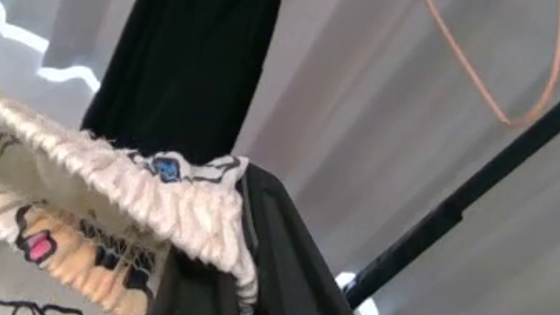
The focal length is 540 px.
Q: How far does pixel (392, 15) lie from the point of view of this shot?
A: About 1.22 meters.
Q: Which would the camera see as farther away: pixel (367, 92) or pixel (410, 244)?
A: Pixel (367, 92).
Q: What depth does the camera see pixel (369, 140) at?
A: About 1.38 meters.
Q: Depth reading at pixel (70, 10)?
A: About 1.56 meters.
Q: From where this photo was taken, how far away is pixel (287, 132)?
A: About 1.49 meters.
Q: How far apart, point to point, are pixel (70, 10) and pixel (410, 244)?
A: About 1.32 meters.
